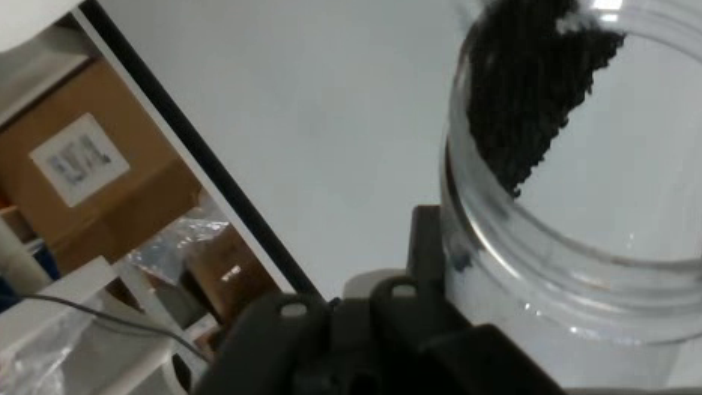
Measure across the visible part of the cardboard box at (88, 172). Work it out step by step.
Actual size ≈ 24.5 cm
Endpoints: (36, 103), (142, 242)
Size in the image = sqrt((142 - 36)^2 + (242 - 103)^2) = 175 px
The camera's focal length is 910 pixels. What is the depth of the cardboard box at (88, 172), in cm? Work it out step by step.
Distance from the camera = focal length * actual size / size in the image = 910 * 24.5 / 175 = 127.4 cm
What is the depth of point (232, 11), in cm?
110.7
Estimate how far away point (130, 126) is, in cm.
128.9
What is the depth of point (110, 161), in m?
1.300
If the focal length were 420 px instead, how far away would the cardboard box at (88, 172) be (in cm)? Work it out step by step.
Distance from the camera = focal length * actual size / size in the image = 420 * 24.5 / 175 = 58.8 cm
